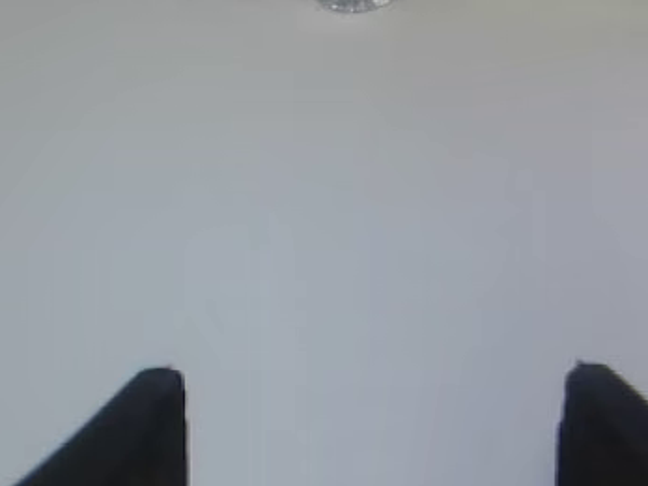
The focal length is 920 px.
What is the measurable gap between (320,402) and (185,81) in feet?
0.628

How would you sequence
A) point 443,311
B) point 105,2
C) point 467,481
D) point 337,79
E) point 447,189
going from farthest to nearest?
point 105,2, point 337,79, point 447,189, point 443,311, point 467,481

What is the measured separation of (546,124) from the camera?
0.425 m

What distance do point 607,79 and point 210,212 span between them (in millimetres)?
201

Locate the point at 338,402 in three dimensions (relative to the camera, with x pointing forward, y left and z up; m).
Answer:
(0.353, -0.006, -0.060)

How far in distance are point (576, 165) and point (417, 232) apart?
0.080 m

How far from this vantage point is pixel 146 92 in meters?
0.461

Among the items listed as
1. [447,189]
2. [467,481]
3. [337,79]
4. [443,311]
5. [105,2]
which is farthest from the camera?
[105,2]

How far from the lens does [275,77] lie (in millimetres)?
459

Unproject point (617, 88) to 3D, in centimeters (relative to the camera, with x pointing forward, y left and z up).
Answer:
(43.4, -14.1, 7.4)

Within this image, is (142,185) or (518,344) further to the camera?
(142,185)

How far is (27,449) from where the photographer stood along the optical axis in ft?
1.165

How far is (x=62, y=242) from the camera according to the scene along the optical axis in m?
0.410

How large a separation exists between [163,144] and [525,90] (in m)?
0.176

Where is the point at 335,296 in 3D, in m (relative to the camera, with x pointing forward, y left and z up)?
(0.381, -0.005, -0.022)

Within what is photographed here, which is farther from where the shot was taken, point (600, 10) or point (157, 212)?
point (600, 10)

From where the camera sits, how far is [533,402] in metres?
0.346

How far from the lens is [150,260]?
0.400 m

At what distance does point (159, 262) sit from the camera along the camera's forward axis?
15.71 inches

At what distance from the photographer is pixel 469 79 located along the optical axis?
1.465ft

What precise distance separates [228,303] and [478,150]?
0.134 m

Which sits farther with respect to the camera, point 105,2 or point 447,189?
point 105,2

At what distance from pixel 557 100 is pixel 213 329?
0.196m
